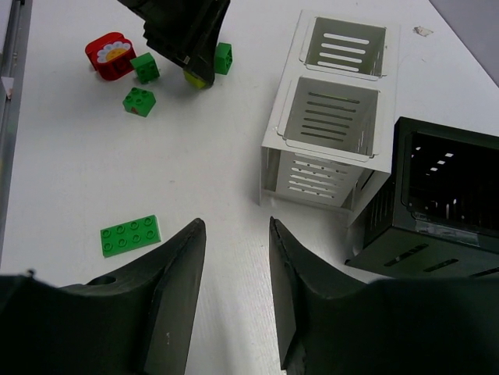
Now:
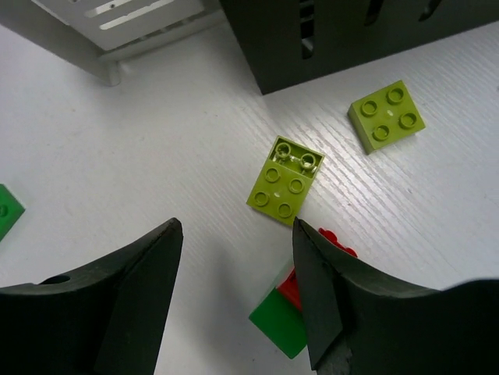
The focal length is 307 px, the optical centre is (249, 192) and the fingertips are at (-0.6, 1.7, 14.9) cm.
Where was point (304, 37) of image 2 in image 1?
[399, 256]
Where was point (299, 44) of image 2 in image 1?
[393, 257]
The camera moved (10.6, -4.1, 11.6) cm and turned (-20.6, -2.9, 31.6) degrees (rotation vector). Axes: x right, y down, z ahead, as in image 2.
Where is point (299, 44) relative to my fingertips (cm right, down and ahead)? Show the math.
In image 1: (393, 257)
Lens distortion: small
Without the rotation = (393, 257) rotated by (20.6, 2.9, -31.6) degrees = (400, 56)
Shift in x = 400 - 299 = 101 px
Pixels from centre = 400 - 249 = 151 px
Depth = (focal length · move right - pixels from centre · move ahead) / shift = (307 · 10.6 - 151 · 11.6) / 101 = (3254.2 - 1751.6) / 101 = 1502.6 / 101 = 14.9 cm
Right of the camera = (x - centre x) · depth / focal length = (299 - 249) · 14.9 / 307 = 2.4 cm
Down from the camera = (y - centre y) · depth / focal length = (44 - 192) · 14.9 / 307 = -7.2 cm
From the fingertips = (right, down, depth) - fingertips = (2.4, -7.2, 14.9) - (-0.6, 1.7, 14.9) = (3.0, -8.9, 0.0) cm
Between the fingers? no
